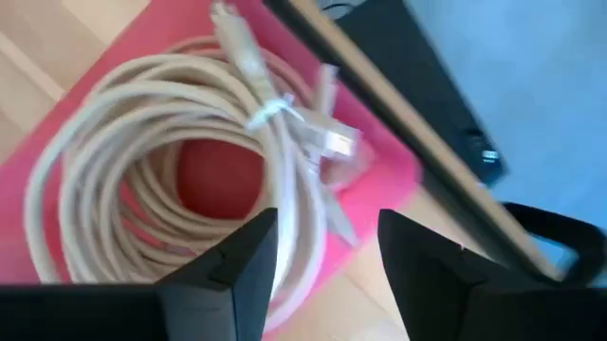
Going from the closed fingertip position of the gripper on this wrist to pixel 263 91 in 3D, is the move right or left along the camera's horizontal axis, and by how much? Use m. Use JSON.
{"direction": "left", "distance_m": 0.029}

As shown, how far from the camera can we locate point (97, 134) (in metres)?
0.16

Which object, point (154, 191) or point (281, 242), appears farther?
point (154, 191)

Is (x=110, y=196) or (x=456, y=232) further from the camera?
(x=456, y=232)

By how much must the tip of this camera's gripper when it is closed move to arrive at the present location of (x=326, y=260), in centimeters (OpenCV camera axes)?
(0.5, 4.1, 9.0)

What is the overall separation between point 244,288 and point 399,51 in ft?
2.07

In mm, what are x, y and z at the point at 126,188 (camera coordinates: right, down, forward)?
(-116, 12, 203)

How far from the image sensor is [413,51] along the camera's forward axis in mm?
604

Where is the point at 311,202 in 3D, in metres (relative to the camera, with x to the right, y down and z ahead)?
(0.005, 0.016, 0.151)

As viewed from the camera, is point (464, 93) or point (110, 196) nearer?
point (110, 196)

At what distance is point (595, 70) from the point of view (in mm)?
1163

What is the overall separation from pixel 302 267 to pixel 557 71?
4.751 ft

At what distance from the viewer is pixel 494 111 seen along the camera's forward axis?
3.780 ft

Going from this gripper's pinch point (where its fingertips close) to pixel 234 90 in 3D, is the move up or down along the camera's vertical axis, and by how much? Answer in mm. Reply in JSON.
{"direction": "up", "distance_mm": 56}

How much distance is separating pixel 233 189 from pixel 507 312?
0.20 meters

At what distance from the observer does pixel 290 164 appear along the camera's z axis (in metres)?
0.14

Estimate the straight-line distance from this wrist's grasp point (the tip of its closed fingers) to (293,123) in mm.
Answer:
58

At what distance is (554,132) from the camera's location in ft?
3.86

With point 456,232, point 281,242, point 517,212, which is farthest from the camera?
point 517,212

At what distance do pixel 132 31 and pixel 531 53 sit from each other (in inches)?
55.07

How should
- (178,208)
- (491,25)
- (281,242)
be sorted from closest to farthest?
(281,242)
(178,208)
(491,25)

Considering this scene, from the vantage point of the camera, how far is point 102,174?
183mm

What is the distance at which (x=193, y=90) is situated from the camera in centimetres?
15.2

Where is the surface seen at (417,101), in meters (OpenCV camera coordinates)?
(0.228, -0.134, 0.606)

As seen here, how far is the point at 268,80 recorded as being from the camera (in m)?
0.15

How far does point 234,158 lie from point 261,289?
6.45 inches

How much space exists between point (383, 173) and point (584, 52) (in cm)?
145.6
